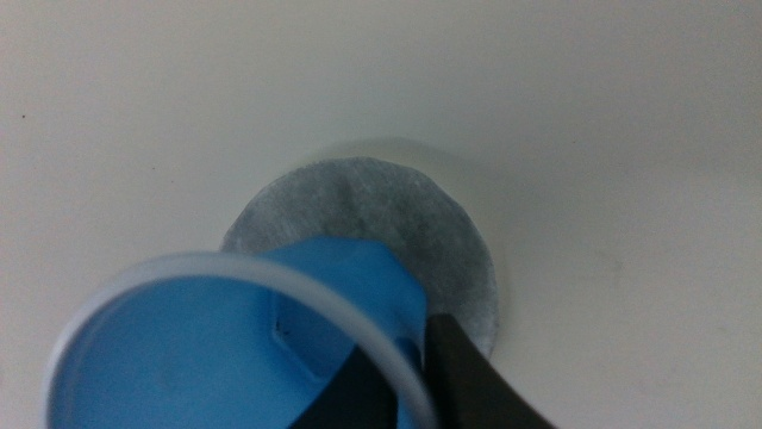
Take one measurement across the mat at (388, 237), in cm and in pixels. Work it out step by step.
True size ≈ 7.9 cm
Edge pixels: (264, 188), (495, 280)
Size in pixels = √((495 − 264)² + (280 − 188)²) = 249 px
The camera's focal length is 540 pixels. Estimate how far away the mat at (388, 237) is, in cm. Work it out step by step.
Depth = focal length × true size ÷ size in pixels = 540 × 7.9 ÷ 249 = 17.1 cm
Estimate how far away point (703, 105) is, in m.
0.16
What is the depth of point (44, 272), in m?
0.18
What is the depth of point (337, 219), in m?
0.17
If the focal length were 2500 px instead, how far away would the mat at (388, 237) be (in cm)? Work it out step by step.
Depth = focal length × true size ÷ size in pixels = 2500 × 7.9 ÷ 249 = 79.3 cm
